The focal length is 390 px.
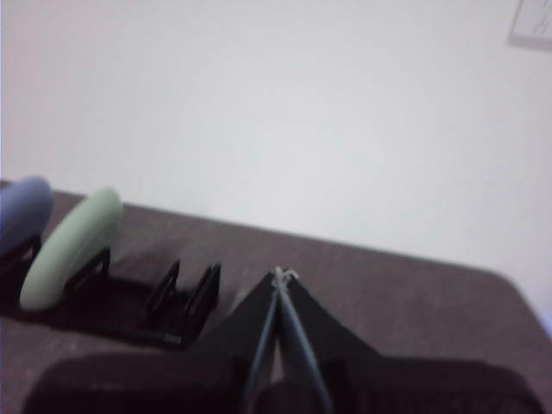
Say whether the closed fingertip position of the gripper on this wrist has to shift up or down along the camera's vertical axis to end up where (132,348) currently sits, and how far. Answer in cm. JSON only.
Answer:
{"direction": "down", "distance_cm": 16.8}

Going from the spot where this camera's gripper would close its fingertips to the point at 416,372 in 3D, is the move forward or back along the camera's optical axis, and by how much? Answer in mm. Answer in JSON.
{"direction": "back", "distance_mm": 77}

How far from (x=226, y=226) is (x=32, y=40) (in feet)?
1.847

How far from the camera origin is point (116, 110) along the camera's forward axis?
848 millimetres

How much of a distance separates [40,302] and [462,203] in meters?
0.764

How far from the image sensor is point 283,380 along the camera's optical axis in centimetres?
11.3

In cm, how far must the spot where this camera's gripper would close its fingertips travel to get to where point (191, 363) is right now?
7.8

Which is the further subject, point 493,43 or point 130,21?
point 130,21

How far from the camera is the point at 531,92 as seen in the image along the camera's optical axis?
2.355 ft

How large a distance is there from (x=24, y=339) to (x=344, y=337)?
1.901 feet

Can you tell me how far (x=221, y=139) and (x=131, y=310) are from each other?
403 mm

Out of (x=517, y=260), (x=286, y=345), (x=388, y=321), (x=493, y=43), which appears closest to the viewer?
(x=286, y=345)

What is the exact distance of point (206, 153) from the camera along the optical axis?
2.808 ft

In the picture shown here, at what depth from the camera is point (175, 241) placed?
0.794m

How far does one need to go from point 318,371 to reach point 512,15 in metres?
0.807

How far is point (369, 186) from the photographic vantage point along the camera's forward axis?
83.1 cm

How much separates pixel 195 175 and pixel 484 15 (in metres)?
0.643

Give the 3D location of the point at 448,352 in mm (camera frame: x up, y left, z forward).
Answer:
(-227, -256, 603)

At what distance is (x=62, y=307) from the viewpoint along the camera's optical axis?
1.750 ft

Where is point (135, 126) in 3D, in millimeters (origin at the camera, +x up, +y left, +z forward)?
(174, 322, 855)

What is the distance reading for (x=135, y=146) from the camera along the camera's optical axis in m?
0.872

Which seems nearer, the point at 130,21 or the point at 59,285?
the point at 59,285

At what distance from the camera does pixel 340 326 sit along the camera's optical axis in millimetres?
94

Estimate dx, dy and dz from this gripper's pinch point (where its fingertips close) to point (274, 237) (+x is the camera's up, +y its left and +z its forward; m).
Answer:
(-0.046, 0.018, 0.736)

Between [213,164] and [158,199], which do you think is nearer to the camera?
[213,164]

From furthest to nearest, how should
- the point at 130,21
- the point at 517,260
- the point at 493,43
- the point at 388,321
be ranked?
the point at 517,260 → the point at 130,21 → the point at 493,43 → the point at 388,321

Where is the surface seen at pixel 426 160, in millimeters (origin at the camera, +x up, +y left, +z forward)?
(91, -292, 792)
